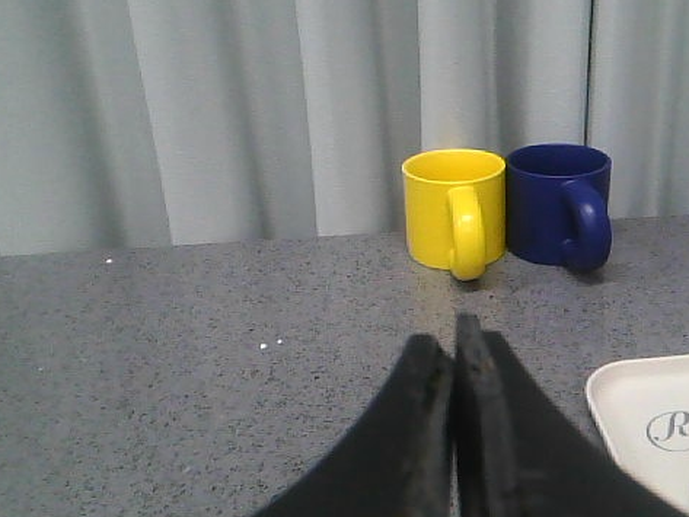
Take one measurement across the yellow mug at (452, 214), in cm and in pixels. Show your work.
Actual size ≈ 8.3 cm
Opposite edges: (405, 214), (503, 214)
Size in pixels = 503 - 405 = 98 px
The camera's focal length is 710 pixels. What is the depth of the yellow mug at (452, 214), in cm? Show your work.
Distance from the camera = focal length * actual size / size in pixels = 710 * 8.3 / 98 = 60.1 cm
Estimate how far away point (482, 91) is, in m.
0.640
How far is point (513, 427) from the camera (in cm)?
8.5
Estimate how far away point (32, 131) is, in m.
0.630
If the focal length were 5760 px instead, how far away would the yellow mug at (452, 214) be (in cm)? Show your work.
Distance from the camera = focal length * actual size / size in pixels = 5760 * 8.3 / 98 = 487.8 cm
